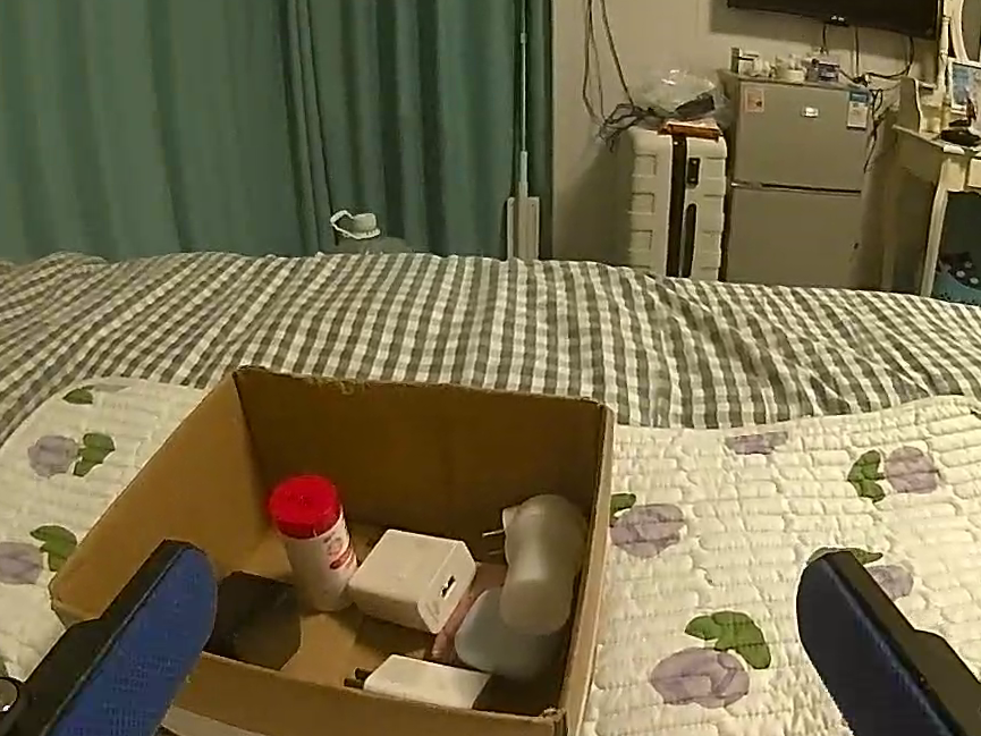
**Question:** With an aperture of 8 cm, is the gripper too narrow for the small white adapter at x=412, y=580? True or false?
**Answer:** False.

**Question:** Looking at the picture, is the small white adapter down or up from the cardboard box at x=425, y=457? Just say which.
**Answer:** Down.

